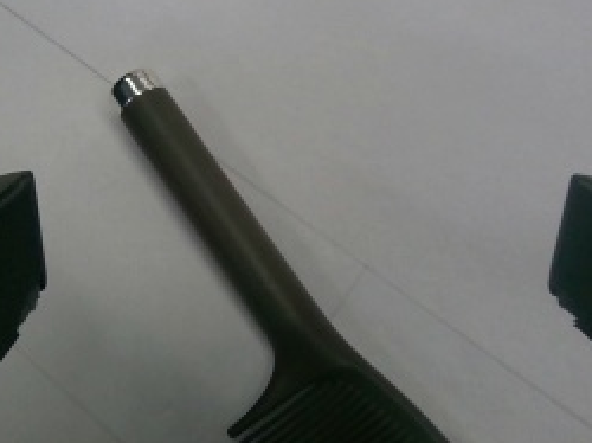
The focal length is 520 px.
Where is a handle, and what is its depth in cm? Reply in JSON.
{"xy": [287, 316], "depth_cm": 15.7}
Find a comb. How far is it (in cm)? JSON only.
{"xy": [330, 406], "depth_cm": 15.2}
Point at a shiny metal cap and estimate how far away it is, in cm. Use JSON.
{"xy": [138, 81], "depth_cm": 17.8}
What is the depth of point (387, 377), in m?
0.16
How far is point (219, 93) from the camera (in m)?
0.19
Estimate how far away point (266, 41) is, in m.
0.20
